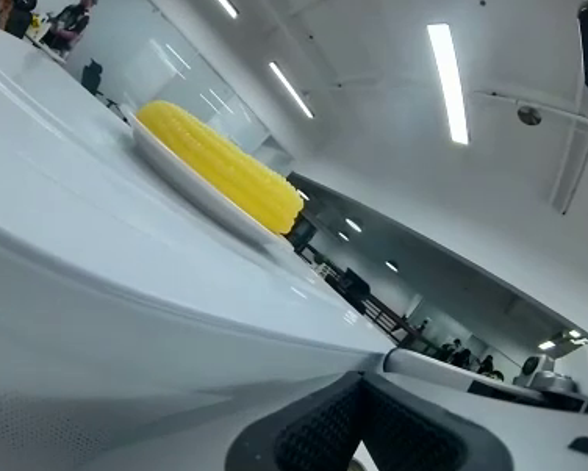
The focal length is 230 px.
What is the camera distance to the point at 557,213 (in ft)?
5.87

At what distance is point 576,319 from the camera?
1.31 m

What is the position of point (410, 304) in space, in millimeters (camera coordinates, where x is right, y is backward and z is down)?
(2284, -4172, 1379)

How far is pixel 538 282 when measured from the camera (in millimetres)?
1760

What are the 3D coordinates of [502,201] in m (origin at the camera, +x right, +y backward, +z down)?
(2.724, -2.359, -0.543)

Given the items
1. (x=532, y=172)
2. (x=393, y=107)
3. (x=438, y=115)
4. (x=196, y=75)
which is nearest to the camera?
(x=532, y=172)

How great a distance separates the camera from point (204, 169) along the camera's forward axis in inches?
6.49

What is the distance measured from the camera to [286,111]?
5.18m

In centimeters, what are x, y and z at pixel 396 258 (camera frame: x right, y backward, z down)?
(218.4, -472.6, 49.1)

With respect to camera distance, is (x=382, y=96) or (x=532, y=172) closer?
(x=532, y=172)

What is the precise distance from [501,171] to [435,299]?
271.9 centimetres

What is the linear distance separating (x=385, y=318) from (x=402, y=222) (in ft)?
7.33

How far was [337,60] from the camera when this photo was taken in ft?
12.08

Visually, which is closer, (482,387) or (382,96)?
(482,387)

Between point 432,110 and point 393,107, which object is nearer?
point 432,110

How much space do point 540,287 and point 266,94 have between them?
5841 mm

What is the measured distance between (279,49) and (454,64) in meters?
4.07

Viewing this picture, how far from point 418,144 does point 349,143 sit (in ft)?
5.40

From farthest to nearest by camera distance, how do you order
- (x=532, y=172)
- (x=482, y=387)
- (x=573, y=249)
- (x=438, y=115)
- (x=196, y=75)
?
(x=196, y=75) > (x=438, y=115) > (x=532, y=172) > (x=573, y=249) > (x=482, y=387)

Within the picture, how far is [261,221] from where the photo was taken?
18.3cm

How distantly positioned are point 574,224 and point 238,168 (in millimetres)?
3650

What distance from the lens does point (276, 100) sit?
4.97 m

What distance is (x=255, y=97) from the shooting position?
15.595 feet
